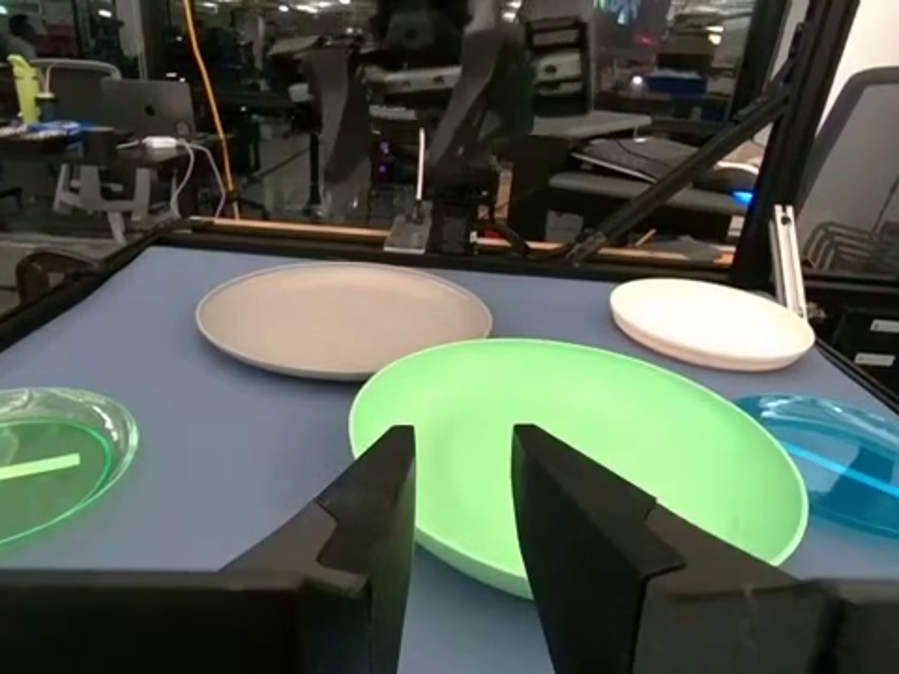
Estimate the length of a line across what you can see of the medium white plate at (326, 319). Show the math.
Actual size ~ 26.4 cm
Opposite edges: (197, 321), (491, 321)
Apparent size = 491 - 197 = 294 px
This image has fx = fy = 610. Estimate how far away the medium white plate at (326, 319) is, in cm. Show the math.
Depth = focal length * actual size / apparent size = 610 * 26.4 / 294 = 54.8 cm
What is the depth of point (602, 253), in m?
0.785
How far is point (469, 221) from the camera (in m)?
0.741
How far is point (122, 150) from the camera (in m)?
2.027
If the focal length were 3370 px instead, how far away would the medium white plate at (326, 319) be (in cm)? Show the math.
Depth = focal length * actual size / apparent size = 3370 * 26.4 / 294 = 302.6 cm
